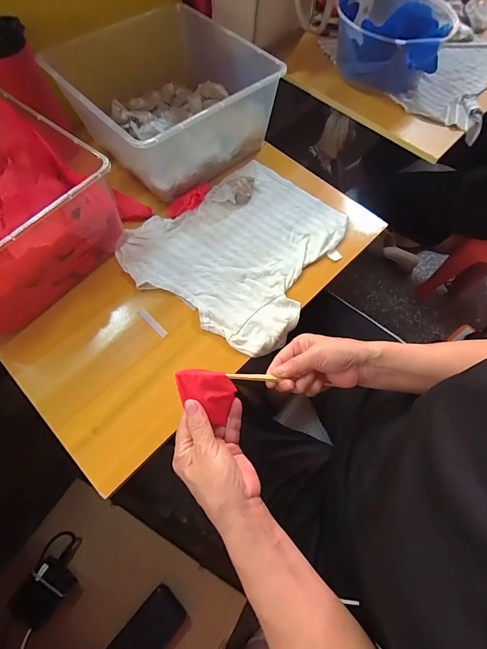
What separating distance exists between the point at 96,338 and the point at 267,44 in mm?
784

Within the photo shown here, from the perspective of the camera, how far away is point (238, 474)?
1.028 ft

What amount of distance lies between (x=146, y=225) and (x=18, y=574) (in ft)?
2.16

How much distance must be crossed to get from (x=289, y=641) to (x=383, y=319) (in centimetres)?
92.1

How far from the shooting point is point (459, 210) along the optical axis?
2.388 feet

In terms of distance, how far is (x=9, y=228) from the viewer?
1.484ft

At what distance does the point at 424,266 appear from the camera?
3.590 ft

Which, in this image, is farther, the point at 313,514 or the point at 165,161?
the point at 165,161

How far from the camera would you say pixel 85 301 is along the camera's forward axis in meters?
0.50

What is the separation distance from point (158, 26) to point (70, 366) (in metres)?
0.64

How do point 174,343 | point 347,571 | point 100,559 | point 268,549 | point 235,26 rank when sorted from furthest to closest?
point 235,26, point 100,559, point 174,343, point 347,571, point 268,549

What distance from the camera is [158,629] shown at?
575mm

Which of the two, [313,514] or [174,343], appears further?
[174,343]

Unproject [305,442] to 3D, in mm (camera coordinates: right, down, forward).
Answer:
(98, 182, 486)

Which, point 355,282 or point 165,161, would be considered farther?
point 355,282

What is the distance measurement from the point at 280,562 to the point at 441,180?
2.995 feet

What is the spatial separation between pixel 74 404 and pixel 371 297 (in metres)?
0.92

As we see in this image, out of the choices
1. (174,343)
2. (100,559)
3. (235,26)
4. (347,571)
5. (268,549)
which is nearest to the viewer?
(268,549)

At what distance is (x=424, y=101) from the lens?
618mm

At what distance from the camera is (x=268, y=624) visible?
26.5 cm

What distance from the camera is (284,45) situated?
728mm

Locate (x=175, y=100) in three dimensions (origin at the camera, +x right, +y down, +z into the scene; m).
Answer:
(-0.141, -0.472, 0.658)

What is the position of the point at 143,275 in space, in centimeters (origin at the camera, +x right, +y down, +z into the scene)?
(-15.7, -7.9, 50.5)
